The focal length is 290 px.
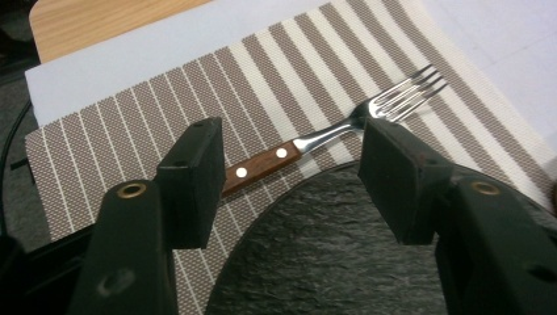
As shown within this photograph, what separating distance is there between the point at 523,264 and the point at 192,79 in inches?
9.84

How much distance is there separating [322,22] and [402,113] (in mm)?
129

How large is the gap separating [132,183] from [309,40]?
24.4cm

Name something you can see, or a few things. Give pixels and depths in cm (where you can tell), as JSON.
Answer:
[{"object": "striped mat", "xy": [99, 158]}, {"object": "fork", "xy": [342, 129], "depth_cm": 22.7}, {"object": "dark plate", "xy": [329, 250]}]

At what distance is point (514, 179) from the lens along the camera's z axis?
21.3 cm

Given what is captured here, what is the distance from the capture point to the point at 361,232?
0.181m

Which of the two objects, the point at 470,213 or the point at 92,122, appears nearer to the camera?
the point at 470,213

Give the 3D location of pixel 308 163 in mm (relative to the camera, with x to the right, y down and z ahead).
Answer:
(23, 4, 223)

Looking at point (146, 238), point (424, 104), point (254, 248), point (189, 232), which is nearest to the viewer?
point (146, 238)

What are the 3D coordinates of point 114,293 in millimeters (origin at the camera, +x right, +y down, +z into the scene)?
(-28, 23, 48)

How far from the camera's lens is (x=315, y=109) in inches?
9.28

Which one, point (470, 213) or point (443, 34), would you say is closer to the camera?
point (470, 213)

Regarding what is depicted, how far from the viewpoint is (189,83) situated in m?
0.250

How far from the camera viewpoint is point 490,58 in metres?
0.275

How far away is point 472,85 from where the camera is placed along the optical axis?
0.256m

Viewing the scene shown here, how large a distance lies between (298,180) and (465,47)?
0.221 m

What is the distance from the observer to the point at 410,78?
25.8 centimetres

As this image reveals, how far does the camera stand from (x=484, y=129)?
0.763ft
